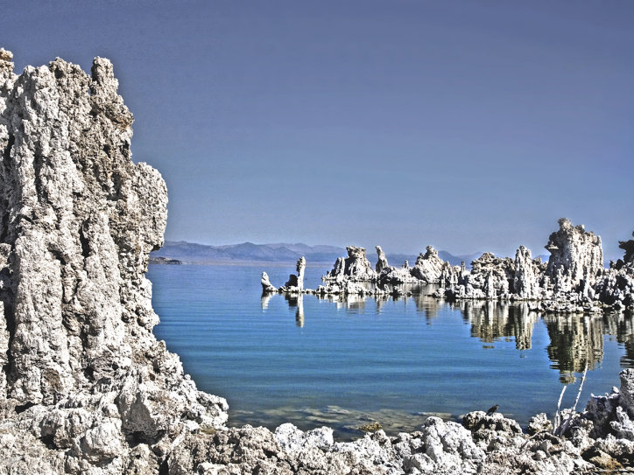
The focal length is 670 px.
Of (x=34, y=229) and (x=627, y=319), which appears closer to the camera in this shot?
(x=34, y=229)

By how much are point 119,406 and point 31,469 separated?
1343mm

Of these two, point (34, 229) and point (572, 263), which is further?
point (572, 263)

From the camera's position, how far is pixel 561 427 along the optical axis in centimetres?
1405

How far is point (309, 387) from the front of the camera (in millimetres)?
20640

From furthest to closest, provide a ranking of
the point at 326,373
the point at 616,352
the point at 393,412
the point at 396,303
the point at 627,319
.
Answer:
the point at 396,303, the point at 627,319, the point at 616,352, the point at 326,373, the point at 393,412

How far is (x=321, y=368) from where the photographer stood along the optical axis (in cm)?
2441

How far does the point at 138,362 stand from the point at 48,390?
1.63 m

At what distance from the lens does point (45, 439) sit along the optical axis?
29.8 feet

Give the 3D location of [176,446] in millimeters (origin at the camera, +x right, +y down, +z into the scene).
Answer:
(-1942, 2892, 9227)

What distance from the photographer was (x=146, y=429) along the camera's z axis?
926cm

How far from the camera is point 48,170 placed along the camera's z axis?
1083 centimetres

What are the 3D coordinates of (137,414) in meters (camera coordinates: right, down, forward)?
(-2.48, 2.44, 9.19)

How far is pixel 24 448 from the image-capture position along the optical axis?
8.87m

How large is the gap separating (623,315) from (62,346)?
52.2 m

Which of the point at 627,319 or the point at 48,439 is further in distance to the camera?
the point at 627,319

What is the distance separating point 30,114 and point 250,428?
618 centimetres

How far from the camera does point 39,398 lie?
1031cm

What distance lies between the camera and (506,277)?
7665 centimetres

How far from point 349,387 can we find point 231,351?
26.2 ft

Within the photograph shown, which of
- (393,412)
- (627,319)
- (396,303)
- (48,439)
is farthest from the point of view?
(396,303)

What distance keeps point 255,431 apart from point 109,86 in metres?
6.60

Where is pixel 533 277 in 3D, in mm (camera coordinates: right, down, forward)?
(23222, 4319, 71717)
